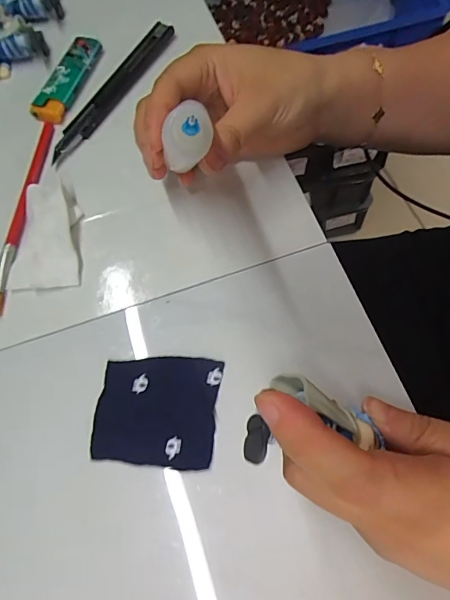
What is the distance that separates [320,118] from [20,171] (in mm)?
250

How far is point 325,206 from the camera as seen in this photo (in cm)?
102.6

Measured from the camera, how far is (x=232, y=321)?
0.241m

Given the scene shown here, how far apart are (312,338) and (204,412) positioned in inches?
2.81

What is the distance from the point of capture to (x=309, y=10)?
0.951 m

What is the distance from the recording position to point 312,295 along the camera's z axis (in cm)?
24.8

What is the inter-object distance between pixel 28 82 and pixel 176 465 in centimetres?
30.7

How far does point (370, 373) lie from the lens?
0.227m

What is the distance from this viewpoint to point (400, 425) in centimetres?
17.1

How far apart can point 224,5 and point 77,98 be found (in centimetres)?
87.0

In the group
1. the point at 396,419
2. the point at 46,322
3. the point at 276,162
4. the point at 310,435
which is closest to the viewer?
the point at 310,435

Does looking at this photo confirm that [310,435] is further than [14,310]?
No

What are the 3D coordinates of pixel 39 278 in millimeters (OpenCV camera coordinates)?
(-110, -13, 255)

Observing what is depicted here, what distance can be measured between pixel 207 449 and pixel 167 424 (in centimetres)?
2.4

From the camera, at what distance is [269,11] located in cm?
97.3

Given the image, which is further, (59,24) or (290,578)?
(59,24)

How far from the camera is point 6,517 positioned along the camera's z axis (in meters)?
0.208

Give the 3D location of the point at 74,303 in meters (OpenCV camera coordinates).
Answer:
(-0.087, 0.002, 0.250)

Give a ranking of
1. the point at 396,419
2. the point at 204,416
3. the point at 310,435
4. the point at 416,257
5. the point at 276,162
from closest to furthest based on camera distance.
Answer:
1. the point at 310,435
2. the point at 396,419
3. the point at 204,416
4. the point at 276,162
5. the point at 416,257

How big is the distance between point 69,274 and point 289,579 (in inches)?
7.68

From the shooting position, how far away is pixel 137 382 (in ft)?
0.749

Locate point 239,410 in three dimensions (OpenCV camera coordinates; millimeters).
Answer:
(8, 57, 222)

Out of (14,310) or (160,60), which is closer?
(14,310)
